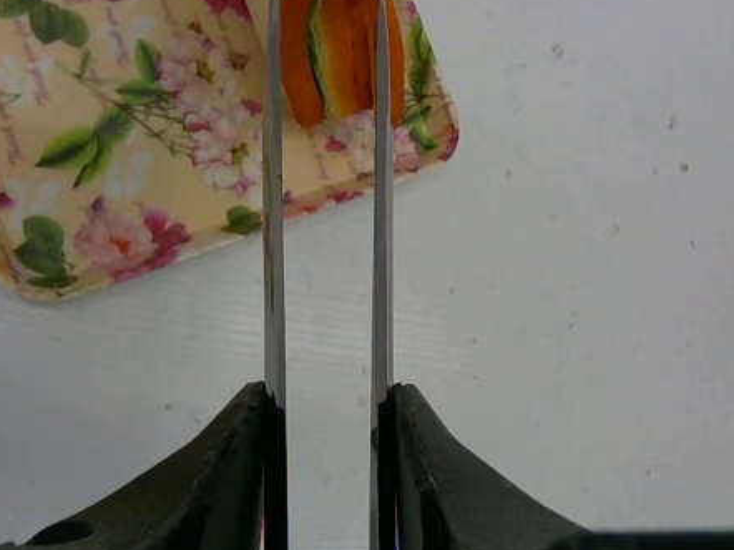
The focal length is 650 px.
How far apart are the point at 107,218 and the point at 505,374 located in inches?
7.85

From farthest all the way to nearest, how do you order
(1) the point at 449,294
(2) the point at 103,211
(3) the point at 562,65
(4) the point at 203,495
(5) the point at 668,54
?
(5) the point at 668,54 > (3) the point at 562,65 > (1) the point at 449,294 > (2) the point at 103,211 > (4) the point at 203,495

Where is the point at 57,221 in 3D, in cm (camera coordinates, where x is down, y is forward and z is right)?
(-2.1, 25.5, -12.2)

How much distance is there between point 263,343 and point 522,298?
137 mm

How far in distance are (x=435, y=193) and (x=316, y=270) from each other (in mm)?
74

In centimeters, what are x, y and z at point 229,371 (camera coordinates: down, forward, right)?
(4.1, 27.5, -5.8)

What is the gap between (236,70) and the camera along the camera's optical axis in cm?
28.8

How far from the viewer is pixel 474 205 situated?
331mm

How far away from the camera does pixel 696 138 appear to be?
1.301 feet

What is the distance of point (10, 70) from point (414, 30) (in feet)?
0.58

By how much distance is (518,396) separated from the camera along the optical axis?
12.84 inches

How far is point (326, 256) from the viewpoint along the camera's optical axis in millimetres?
298

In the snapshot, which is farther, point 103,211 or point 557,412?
point 557,412

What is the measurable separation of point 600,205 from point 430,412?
0.28 metres

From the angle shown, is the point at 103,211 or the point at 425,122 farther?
the point at 425,122

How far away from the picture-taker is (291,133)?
11.60 inches

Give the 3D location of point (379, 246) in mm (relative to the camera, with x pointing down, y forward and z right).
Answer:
(-13, 303, 6)

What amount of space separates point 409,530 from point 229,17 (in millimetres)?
259

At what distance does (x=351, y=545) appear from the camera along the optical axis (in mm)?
285

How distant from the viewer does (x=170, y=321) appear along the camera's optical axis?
0.27 metres

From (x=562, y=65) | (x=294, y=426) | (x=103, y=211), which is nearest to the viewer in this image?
(x=103, y=211)

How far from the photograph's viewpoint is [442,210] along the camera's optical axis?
0.32m

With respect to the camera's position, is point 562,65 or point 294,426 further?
point 562,65
